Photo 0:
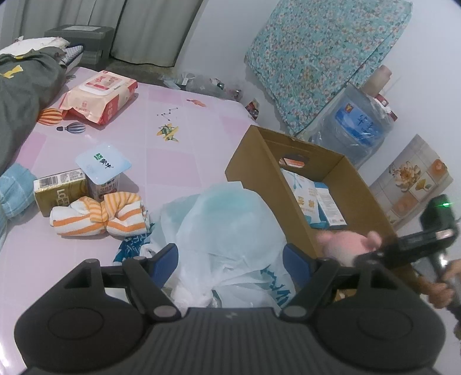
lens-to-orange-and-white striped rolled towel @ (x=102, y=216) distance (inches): 9
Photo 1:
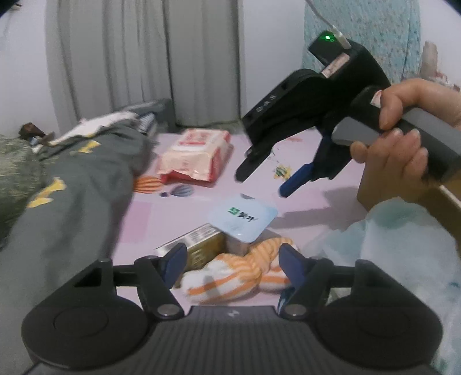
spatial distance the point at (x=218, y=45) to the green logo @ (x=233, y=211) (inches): 86
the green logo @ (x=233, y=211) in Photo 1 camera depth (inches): 9
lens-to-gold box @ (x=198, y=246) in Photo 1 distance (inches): 8
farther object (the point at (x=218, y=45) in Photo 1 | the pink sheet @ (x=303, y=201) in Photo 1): point at (x=218, y=45) in Photo 1
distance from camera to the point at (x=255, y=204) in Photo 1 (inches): 10
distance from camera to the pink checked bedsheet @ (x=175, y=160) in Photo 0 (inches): 16
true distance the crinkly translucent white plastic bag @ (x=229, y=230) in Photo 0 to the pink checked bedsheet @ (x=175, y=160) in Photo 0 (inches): 9
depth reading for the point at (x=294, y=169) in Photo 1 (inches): 17
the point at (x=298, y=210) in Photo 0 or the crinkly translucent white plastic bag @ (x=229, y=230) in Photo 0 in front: crinkly translucent white plastic bag @ (x=229, y=230) in Photo 0
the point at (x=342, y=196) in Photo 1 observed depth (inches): 14
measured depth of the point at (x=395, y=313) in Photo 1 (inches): 2
